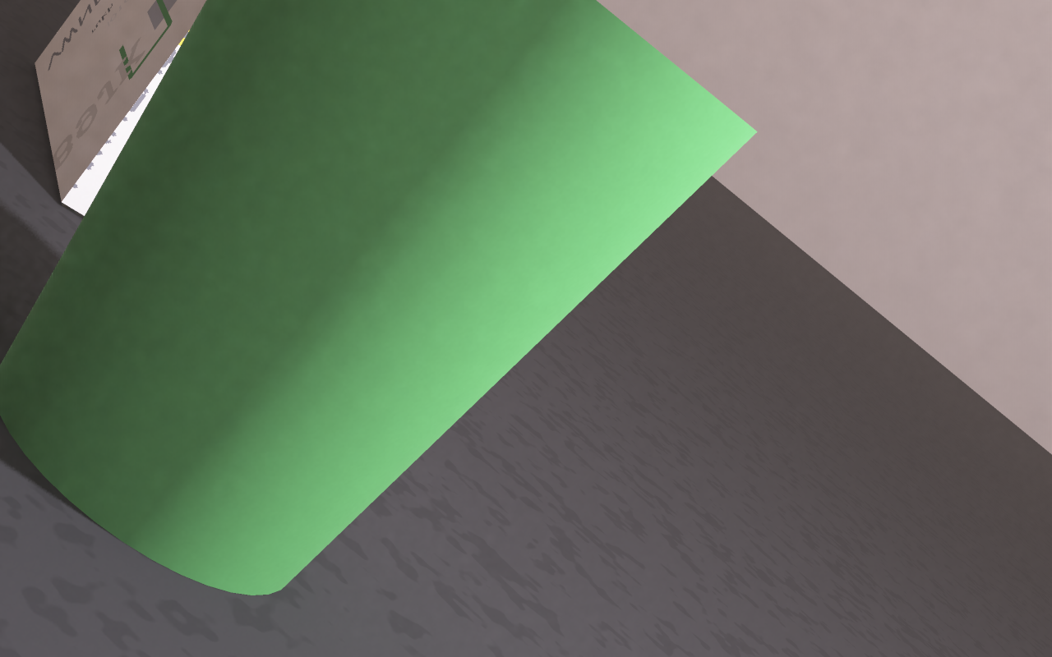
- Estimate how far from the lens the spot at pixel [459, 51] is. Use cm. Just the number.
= 22.2
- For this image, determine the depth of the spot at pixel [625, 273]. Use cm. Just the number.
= 92.7
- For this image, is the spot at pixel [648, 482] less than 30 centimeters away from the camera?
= nope
